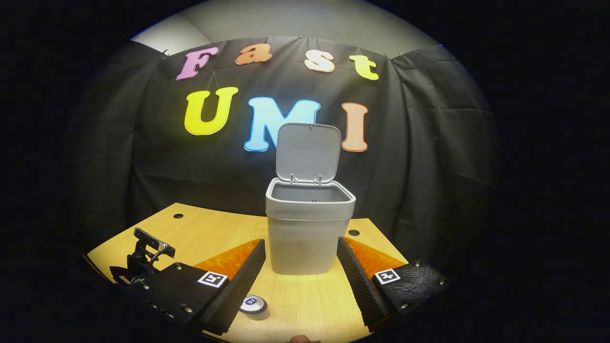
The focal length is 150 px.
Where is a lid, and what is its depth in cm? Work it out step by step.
Position in the image: (308, 141)
Edge pixels: (276, 150), (339, 155)
Apparent size = √((339 - 276)² + (155 - 150)²) = 63 px
True size ≈ 19.1 cm
Distance = focal length · true size / apparent size = 150 · 19.1 / 63 = 45.5 cm
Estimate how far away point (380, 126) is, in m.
0.71
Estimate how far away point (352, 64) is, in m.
0.63
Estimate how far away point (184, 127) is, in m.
0.56
